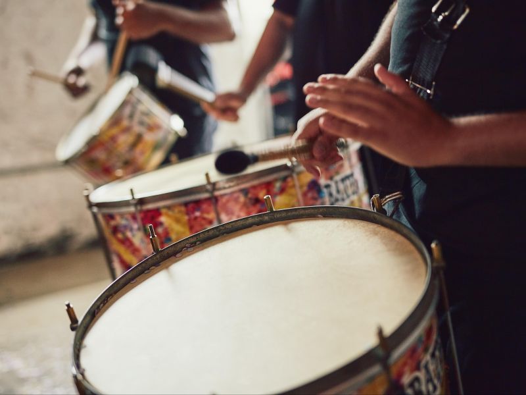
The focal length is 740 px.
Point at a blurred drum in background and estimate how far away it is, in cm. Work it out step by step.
Location: (210, 199)
Edge pixels: (96, 221), (360, 170)
Apparent span = sqrt((360 - 96)^2 + (221 - 170)^2) = 269 px
True span ≈ 44.0 cm
Distance from the camera = focal length * true span / apparent span = 740 * 44.0 / 269 = 121.0 cm
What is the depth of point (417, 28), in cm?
87.8
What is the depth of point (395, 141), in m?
0.79
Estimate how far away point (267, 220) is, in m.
0.99
